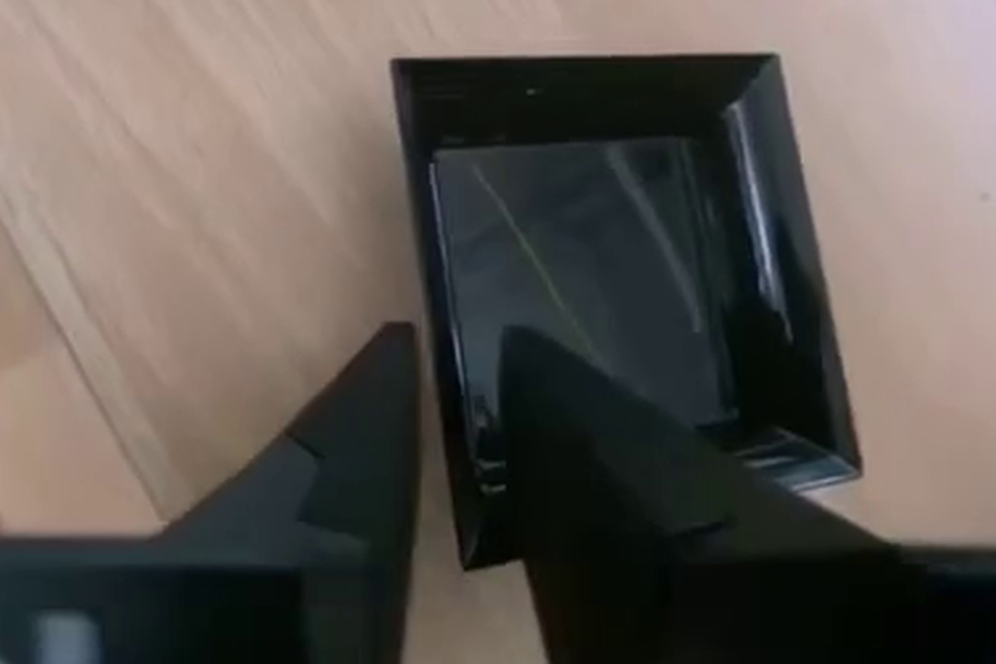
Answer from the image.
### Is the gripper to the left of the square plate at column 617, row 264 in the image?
yep

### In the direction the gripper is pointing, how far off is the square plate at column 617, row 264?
0.017 metres

